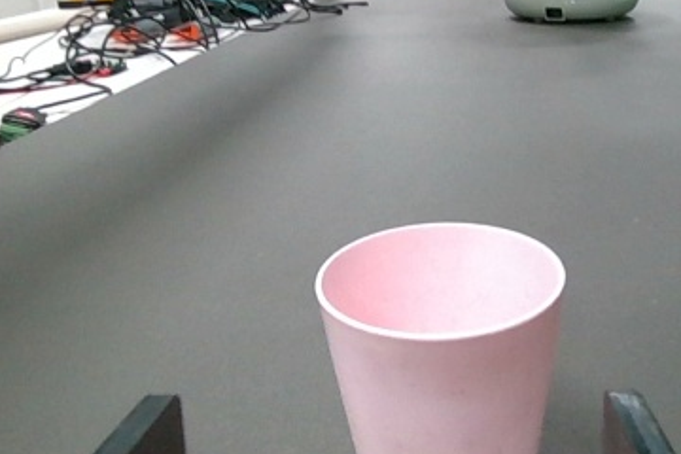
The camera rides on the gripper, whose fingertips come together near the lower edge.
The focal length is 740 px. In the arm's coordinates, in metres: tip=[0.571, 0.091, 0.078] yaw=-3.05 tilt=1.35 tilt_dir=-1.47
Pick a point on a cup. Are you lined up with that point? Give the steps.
Cup: at (439, 367)
Where the gripper would land if it went straight down: below the picture
Error right in the picture ≈ 0.009 m
Error up in the picture ≈ 0.032 m
Picture right, in the arm's axes = (cos(yaw), sin(yaw)) = (cos(-3.05), sin(-3.05)) = (-0.996, -0.091)
Picture up, in the arm's axes = (-sin(yaw), cos(yaw)) = (0.091, -0.996)
Move = error right × picture right + error up × picture up = 0.009 × (-0.996, -0.091) + 0.032 × (0.091, -0.996) = (-0.006, -0.033) m
Target = tip + move = (0.571, 0.091) + (-0.006, -0.033) = (0.565, 0.058) m
Distance to move = √((-0.006)² + (-0.033)²) = 0.034 m
Lined up (within 0.02 m)? 0.034 ≥ 0.02, so no
